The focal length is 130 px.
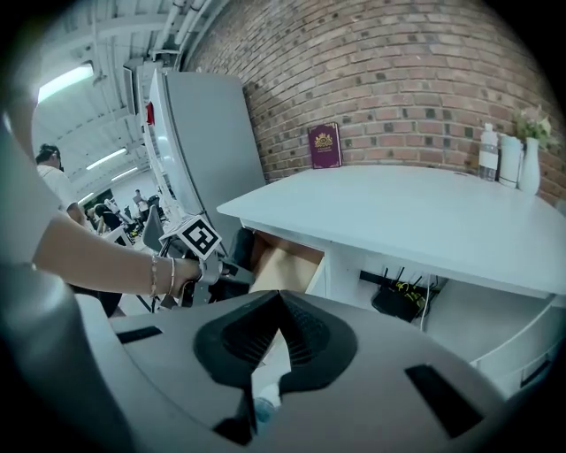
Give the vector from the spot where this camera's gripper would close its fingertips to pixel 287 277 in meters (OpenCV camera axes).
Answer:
(0.030, 0.113, 0.315)

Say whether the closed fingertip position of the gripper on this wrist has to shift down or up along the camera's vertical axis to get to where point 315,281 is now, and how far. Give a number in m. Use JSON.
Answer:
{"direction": "down", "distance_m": 0.068}

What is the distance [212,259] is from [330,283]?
10.69 inches

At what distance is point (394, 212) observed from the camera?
16.4 cm

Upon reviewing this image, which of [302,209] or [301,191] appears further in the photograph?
[301,191]

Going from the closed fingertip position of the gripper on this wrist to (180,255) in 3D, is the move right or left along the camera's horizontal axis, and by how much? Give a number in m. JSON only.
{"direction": "left", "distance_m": 0.202}

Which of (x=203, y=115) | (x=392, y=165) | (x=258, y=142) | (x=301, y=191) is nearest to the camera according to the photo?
(x=301, y=191)

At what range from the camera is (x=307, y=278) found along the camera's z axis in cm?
38.6

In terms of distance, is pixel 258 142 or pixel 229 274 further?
pixel 258 142

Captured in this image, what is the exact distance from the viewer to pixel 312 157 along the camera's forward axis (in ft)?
2.214

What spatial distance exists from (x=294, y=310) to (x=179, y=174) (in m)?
0.813

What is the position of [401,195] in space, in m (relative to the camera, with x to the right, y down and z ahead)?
(0.236, -0.060, 0.207)

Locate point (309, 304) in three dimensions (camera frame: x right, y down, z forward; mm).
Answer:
(19, 53, 82)

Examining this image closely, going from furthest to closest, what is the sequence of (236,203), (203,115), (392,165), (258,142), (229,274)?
(258,142)
(203,115)
(392,165)
(236,203)
(229,274)

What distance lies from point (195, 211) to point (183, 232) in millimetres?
619

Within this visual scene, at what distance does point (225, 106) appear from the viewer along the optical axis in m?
0.628

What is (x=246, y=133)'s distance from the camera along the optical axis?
30.77 inches

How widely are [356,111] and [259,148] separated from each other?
0.717m

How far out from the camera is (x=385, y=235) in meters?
0.128

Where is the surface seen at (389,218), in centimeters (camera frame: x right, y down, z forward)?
(15.0, -1.1, 15.5)

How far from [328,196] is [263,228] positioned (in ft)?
0.664

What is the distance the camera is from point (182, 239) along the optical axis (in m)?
0.185

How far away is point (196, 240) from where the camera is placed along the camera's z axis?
8.01 inches

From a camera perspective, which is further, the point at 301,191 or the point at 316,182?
the point at 316,182

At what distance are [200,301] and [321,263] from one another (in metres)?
0.256

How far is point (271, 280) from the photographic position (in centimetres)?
44.5

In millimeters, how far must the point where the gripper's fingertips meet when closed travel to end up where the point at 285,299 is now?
16
